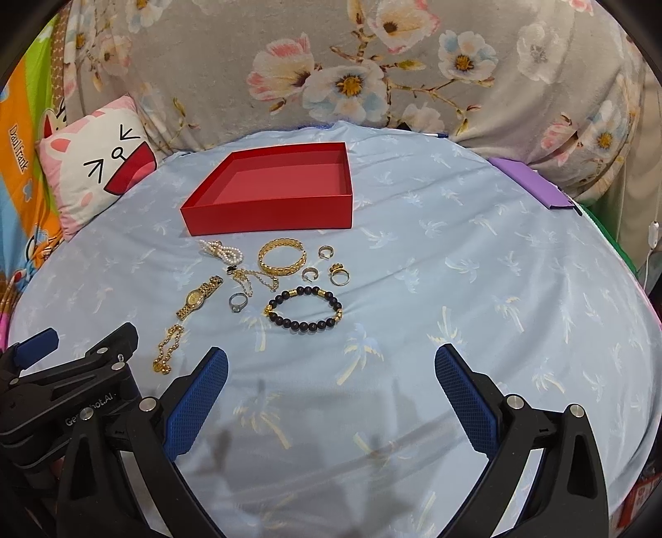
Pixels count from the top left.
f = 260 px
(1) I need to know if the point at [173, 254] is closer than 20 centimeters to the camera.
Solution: No
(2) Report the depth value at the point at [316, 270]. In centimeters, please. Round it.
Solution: 28 centimeters, roughly.
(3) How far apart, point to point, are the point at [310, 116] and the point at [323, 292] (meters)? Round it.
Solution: Estimated: 0.57 meters.
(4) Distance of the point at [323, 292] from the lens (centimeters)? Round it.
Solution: Estimated at 25 centimeters.
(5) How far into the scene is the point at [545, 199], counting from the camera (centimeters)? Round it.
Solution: Its depth is about 43 centimeters.
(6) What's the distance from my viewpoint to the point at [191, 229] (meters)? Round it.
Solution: Maybe 0.33 meters.
